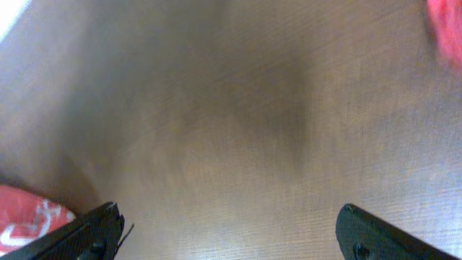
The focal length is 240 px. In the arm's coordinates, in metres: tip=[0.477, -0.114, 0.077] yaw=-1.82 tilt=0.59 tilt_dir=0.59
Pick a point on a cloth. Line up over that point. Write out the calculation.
Cloth: at (32, 216)
Where the gripper would land: (280, 174)
Offset right in the image ≈ -0.286 m
Offset up in the image ≈ -0.078 m
Image right, in the arm's axes = (cos(yaw), sin(yaw)) = (cos(-1.82), sin(-1.82)) = (-0.247, -0.969)
Image up, in the arm's axes = (-sin(yaw), cos(yaw)) = (0.969, -0.247)
Move = offset right × image right + offset up × image up = -0.286 × (-0.247, -0.969) + (-0.078) × (0.969, -0.247) = (-0.005, 0.296) m
New position = tip + move = (0.477, -0.114) + (-0.005, 0.296) = (0.472, 0.182) m
Length of the move = √((-0.005)² + 0.296²) = 0.296 m
Lined up to begin with (within 0.02 m)? 0.296 ≥ 0.02, so no
